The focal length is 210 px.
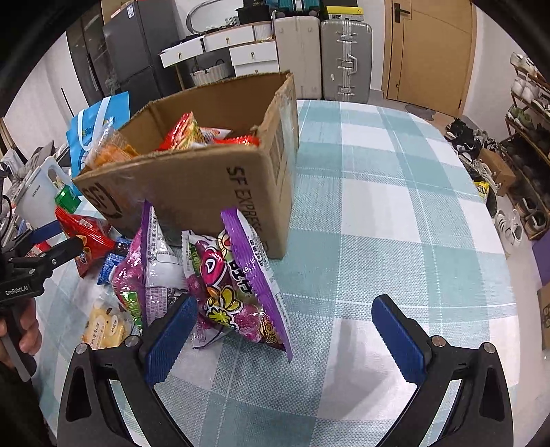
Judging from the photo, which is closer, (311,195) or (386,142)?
(311,195)

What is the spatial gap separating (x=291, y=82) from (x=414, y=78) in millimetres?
2522

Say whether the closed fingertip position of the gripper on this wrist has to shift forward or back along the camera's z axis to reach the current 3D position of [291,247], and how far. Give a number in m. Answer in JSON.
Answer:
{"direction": "forward", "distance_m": 0.055}

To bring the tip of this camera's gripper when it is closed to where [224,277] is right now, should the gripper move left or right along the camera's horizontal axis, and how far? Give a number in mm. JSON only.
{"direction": "left", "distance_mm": 36}

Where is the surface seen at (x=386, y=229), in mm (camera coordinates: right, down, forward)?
(97, -8, 185)

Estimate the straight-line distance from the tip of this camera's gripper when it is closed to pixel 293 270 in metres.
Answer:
0.04

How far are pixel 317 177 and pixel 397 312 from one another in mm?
182

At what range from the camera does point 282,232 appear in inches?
5.87

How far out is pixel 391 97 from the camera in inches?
69.69

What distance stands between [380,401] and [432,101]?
284.5 cm

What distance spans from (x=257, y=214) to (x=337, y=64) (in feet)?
5.53

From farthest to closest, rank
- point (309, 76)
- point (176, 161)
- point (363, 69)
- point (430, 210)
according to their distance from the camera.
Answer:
point (309, 76) → point (363, 69) → point (430, 210) → point (176, 161)

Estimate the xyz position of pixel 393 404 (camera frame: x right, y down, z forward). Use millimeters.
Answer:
(77, 119, 100)

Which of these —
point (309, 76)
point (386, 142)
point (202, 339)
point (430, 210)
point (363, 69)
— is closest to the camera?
point (202, 339)

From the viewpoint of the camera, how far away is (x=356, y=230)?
7.41 inches

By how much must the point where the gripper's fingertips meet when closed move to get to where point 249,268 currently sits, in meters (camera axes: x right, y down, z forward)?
(-0.021, -0.020, -0.016)

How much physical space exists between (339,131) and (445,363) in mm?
333

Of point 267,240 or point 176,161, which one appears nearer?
point 176,161

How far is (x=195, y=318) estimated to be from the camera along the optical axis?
106 millimetres

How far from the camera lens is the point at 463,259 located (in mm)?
156

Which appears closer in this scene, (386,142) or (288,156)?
(288,156)

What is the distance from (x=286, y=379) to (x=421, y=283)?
0.436ft

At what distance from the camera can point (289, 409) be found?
0.11 m

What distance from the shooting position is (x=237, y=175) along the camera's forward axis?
101 millimetres

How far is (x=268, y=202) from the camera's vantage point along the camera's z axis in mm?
117

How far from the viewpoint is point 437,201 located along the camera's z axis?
7.89 inches

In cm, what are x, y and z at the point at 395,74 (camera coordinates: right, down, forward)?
(119.0, -176.4, 152.9)
